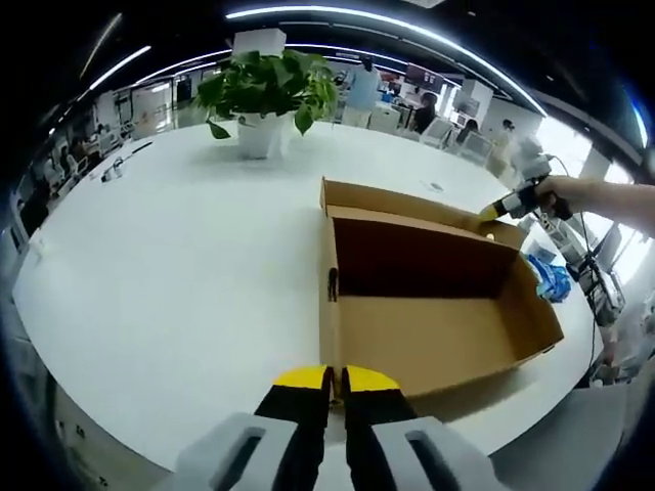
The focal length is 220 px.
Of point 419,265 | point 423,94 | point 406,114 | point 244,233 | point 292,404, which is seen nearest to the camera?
point 292,404

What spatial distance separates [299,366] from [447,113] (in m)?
4.009

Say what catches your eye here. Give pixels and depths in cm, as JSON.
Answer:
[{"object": "white table", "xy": [184, 266], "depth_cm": 23.5}, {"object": "open cardboard shoe box", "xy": [429, 338], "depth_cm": 21.4}, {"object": "potted plant", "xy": [268, 97], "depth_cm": 32.3}, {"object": "lid", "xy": [409, 199], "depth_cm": 34.5}]

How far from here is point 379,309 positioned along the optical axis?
0.232m

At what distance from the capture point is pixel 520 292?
0.745ft

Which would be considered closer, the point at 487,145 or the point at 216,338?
the point at 216,338

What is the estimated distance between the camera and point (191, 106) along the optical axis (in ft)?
10.047

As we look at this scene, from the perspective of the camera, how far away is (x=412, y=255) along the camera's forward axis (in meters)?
0.223

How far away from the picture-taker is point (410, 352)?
0.656ft

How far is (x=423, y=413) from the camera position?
166mm

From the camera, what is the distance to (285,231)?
12.11 inches

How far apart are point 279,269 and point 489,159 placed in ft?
11.883

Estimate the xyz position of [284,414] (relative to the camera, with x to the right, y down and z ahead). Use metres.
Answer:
(-0.019, 0.054, 0.062)

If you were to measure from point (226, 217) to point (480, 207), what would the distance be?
0.661 metres

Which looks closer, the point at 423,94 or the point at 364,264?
the point at 364,264

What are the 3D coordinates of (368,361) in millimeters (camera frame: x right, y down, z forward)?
(30, 90, 188)

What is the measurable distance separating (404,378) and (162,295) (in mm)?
292

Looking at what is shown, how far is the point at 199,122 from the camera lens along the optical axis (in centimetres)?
327.0
